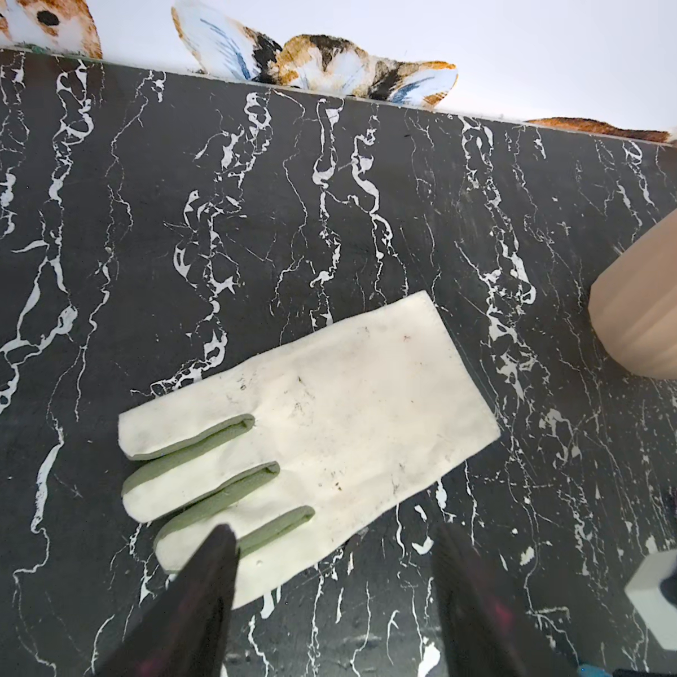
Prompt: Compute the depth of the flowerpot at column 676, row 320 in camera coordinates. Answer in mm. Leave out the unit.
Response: 279

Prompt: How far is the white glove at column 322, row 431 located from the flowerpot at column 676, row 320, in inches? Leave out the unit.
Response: 10.7

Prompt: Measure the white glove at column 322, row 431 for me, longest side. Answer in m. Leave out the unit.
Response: 0.223

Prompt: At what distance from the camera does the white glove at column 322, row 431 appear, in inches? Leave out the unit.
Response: 10.7

